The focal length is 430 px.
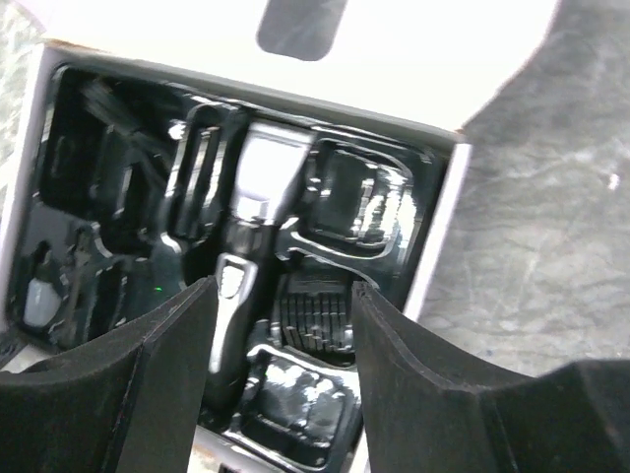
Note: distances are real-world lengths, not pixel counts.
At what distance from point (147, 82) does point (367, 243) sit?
165mm

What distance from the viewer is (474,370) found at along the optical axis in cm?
7.4

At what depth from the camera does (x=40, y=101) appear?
0.882 feet

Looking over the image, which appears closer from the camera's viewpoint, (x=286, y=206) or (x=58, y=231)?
(x=286, y=206)

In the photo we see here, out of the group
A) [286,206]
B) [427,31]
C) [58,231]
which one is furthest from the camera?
[58,231]

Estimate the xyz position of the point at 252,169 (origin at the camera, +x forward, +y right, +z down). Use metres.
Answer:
(0.246, -0.036, -0.038)

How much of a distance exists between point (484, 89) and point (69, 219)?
25.9 cm

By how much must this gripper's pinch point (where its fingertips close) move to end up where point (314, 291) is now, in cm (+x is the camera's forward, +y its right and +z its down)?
(8.3, 1.1, 1.1)

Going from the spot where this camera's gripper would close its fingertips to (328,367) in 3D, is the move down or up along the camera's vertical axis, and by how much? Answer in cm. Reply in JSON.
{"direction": "down", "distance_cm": 5.2}

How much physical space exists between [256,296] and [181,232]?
0.200 ft

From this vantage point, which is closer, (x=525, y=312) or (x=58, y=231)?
(x=525, y=312)

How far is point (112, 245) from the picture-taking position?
0.274 m

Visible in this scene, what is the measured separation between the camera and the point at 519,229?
0.247 m

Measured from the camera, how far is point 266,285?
0.242m

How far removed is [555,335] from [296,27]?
22.1cm

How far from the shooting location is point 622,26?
22.8 centimetres

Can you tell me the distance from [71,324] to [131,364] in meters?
0.245

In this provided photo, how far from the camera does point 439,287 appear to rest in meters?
0.261

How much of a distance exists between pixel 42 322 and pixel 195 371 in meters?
0.232

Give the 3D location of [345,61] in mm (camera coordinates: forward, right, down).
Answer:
(213, 15, -87)

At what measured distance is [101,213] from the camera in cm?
28.3

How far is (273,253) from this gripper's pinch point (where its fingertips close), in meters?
0.092

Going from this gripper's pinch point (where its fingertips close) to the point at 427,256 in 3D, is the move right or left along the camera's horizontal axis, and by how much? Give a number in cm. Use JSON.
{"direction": "right", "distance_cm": 6.5}

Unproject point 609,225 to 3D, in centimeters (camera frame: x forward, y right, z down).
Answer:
(23.5, 15.9, -0.6)

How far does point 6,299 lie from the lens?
0.291m

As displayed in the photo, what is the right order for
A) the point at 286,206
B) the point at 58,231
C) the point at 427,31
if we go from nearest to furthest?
1. the point at 427,31
2. the point at 286,206
3. the point at 58,231
